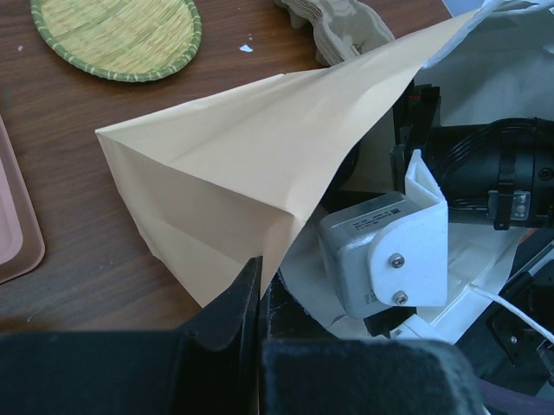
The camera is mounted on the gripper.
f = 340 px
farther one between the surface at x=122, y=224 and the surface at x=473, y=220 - The surface at x=122, y=224
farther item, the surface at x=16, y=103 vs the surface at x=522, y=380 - The surface at x=522, y=380
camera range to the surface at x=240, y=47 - 46 cm
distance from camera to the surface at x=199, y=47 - 42 cm
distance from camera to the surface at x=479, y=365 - 44 cm
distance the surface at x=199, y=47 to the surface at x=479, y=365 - 54 cm
